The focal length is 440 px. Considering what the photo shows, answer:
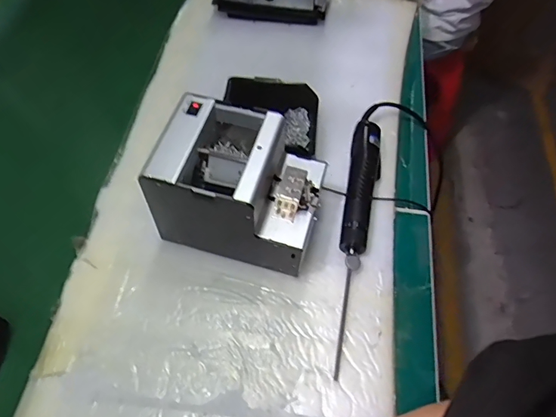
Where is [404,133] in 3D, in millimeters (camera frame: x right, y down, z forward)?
(191, -114, 675)

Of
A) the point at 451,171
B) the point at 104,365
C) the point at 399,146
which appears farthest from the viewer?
the point at 451,171

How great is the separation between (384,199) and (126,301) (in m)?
0.36

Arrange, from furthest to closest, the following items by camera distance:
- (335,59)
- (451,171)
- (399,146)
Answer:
(451,171), (335,59), (399,146)

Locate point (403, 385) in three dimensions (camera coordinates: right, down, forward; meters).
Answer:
(0.135, 0.191, 0.483)

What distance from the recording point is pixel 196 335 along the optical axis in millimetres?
496

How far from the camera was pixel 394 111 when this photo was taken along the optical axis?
0.67m

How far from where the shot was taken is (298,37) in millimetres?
782

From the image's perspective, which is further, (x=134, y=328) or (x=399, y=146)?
(x=399, y=146)

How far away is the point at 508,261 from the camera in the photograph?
1348 mm

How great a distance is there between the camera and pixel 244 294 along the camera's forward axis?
0.53m

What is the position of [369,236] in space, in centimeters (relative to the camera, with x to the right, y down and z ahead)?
(11.3, 3.4, 55.4)

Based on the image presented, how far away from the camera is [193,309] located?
0.51 metres

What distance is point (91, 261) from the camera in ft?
1.77

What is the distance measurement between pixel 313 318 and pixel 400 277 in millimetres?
123

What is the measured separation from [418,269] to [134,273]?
0.35 metres

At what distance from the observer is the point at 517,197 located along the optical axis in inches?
57.54

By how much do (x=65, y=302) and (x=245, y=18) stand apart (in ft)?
1.87

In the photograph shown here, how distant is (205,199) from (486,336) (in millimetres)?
1190

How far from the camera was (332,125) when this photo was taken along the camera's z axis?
2.420ft

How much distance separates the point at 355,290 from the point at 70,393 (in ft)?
1.10

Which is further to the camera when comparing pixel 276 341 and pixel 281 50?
pixel 281 50

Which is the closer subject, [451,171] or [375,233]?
[375,233]
